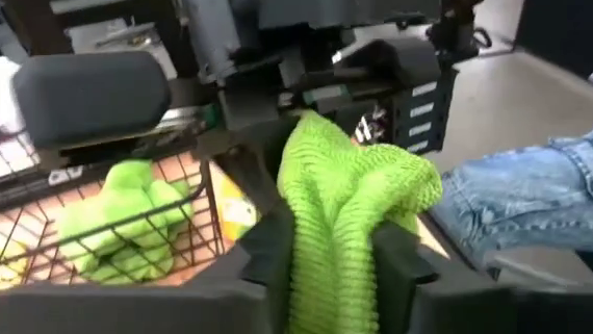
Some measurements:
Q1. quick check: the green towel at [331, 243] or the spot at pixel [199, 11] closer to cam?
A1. I'd say the green towel at [331, 243].

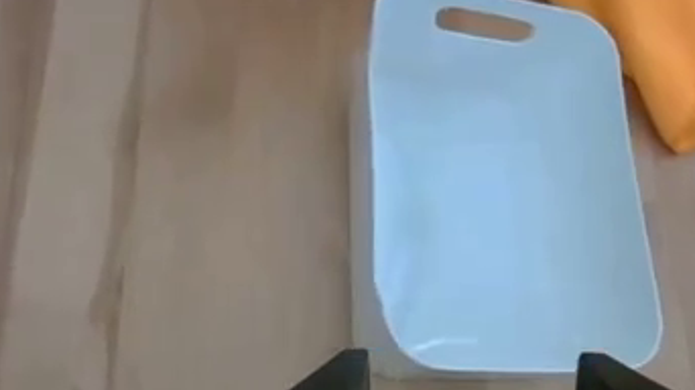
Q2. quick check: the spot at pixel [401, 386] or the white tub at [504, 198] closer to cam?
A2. I'd say the spot at pixel [401, 386].

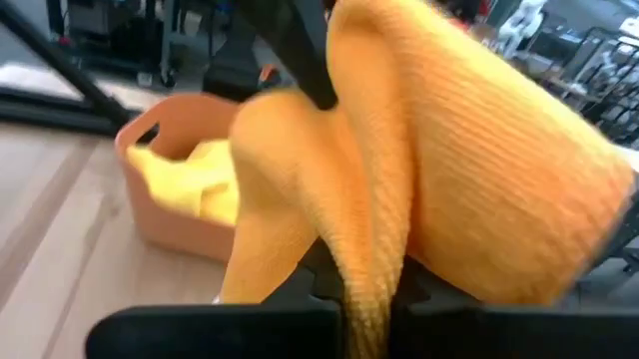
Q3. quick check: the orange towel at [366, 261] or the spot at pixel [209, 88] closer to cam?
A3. I'd say the orange towel at [366, 261].

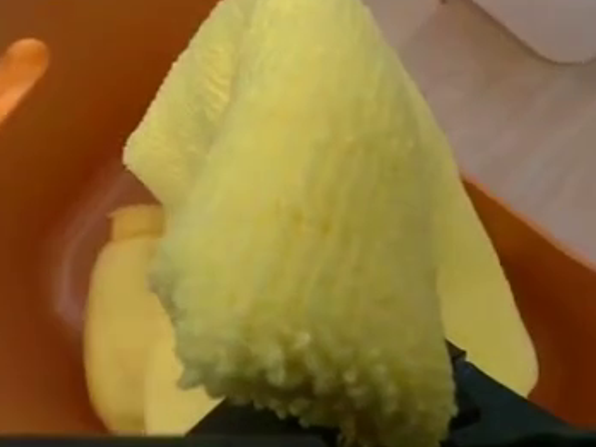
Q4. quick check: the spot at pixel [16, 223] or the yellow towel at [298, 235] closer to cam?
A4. I'd say the yellow towel at [298, 235].

